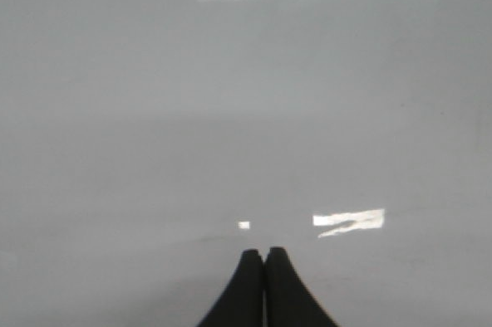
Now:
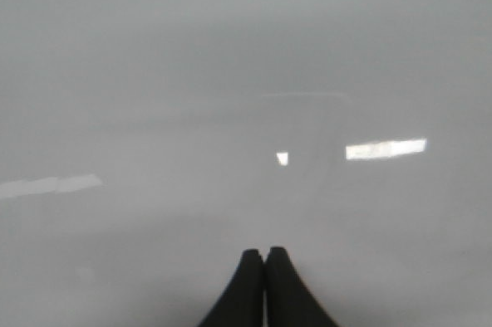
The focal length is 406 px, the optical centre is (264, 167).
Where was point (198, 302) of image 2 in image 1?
[126, 202]
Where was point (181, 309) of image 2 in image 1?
[106, 209]
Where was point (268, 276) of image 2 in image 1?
on the gripper
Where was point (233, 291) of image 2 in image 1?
on the gripper
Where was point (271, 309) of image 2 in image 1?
on the gripper
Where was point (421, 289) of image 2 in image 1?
[366, 197]
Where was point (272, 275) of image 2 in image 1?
on the gripper
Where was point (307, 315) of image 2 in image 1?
on the gripper
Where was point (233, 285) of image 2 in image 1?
on the gripper
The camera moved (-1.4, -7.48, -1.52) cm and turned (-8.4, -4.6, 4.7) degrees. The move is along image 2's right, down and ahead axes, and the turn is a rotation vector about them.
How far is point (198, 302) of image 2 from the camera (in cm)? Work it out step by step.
In image 1: (126, 202)
Lens distortion: small
With the camera's turn undone = (126, 202) rotated by (8.4, 4.6, -4.7) degrees = (163, 152)
Disparity in y = 152 - 302 = -150 px
Pixels from centre = 152 - 167 = -15 px
Depth = (focal length * move down - pixels from centre * move ahead) / disparity = (406 * (-7.48) - (-15) * (-1.52)) / (-150) = (-3036.88 - 22.8) / (-150) = -3059.68 / (-150) = 20.4 cm
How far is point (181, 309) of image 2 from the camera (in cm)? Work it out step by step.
In image 1: (106, 209)
Lens distortion: small
With the camera's turn undone = (106, 209) rotated by (8.4, 4.6, -4.7) degrees = (145, 160)
Disparity in y = 160 - 309 = -149 px
Pixels from centre = 160 - 167 = -7 px
Depth = (focal length * move down - pixels from centre * move ahead) / disparity = (406 * (-7.48) - (-7) * (-1.52)) / (-149) = (-3036.88 - 10.64) / (-149) = -3047.52 / (-149) = 20.5 cm
